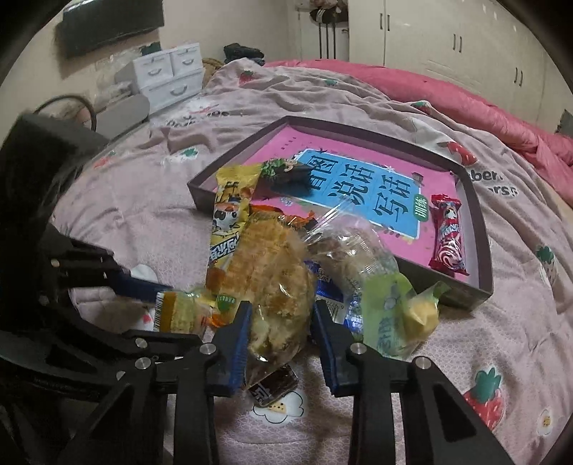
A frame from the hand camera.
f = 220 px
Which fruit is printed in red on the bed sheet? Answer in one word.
Strawberry

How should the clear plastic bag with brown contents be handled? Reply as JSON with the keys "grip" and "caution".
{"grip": "gentle", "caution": "avoid squeezing hard or tearing the plastic"}

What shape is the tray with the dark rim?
Rectangular with rounded corners

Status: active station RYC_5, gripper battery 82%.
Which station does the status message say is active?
RYC_5

Estimate the real-world distance between the dark green packet at pixel (286, 171) and the blue wrapper at pixel (329, 286).
I get 0.138 m.

